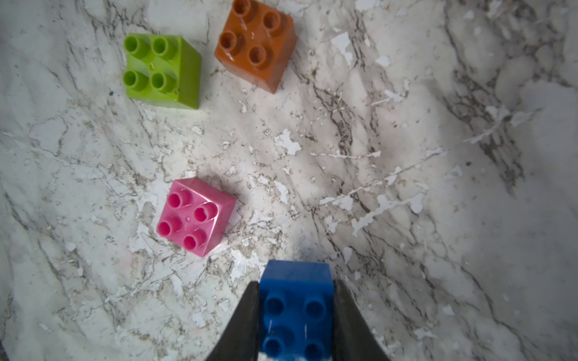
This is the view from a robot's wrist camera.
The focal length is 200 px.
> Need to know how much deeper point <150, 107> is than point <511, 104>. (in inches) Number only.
0.9
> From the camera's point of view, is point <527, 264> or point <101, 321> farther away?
point <101, 321>
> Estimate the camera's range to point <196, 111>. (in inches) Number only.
5.0
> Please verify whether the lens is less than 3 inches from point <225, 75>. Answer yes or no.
No.
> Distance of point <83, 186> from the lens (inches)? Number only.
5.6
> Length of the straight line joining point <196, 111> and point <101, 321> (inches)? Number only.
6.3
